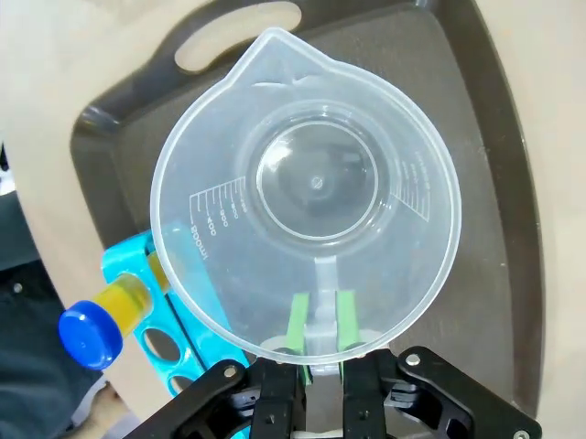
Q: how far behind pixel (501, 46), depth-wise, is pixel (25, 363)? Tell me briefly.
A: The gap is 4.2 inches.
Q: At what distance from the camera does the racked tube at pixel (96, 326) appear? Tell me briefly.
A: It's 5.0 inches away.
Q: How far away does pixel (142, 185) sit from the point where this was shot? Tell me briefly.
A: Depth: 9.0 inches.
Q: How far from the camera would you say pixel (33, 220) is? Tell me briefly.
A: Estimated at 10.3 inches.
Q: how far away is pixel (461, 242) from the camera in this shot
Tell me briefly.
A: Looks like 8.1 inches.
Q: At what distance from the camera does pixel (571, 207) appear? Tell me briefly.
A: Depth: 7.5 inches.
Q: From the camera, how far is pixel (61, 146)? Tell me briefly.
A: I'd estimate 9.3 inches.
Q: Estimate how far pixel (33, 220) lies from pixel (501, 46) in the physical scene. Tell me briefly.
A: 16.9 inches
